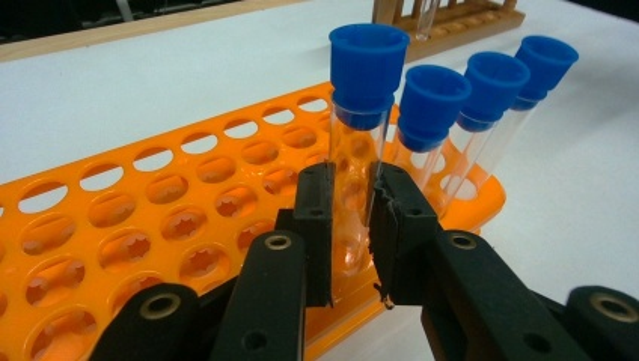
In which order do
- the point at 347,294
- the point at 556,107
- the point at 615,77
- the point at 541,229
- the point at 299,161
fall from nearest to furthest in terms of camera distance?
the point at 347,294 → the point at 299,161 → the point at 541,229 → the point at 556,107 → the point at 615,77

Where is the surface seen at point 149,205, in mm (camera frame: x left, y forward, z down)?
(70, 135, 10)

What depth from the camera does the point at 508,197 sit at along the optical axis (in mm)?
211

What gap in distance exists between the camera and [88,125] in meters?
0.24

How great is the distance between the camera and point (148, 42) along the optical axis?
1.112ft

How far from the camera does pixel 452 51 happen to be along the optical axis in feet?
1.15

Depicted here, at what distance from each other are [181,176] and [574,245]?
0.22m

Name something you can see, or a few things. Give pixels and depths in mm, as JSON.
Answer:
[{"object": "rack", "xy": [151, 218], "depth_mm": 130}]

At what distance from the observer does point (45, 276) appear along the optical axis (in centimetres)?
11.5

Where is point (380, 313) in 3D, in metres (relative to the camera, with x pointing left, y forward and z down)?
(-0.029, 0.155, 0.063)

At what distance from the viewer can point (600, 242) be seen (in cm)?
19.0

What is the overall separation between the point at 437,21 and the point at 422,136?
1.155 ft

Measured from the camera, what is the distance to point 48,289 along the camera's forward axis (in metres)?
0.11

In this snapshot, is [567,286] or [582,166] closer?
[567,286]

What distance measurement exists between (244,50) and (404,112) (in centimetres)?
29.2

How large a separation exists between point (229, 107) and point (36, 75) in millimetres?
182

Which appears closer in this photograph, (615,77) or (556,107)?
(556,107)

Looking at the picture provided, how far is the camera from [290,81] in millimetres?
296
